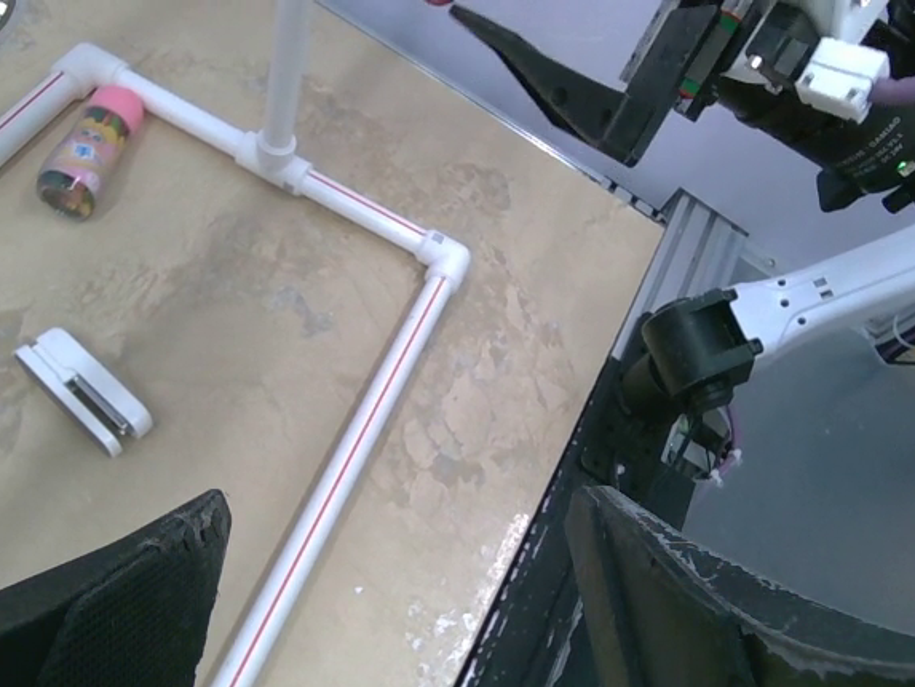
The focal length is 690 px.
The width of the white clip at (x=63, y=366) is 3.7 cm.
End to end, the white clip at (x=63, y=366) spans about 9.7 cm.
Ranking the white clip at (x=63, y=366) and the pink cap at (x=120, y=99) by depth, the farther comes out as the pink cap.
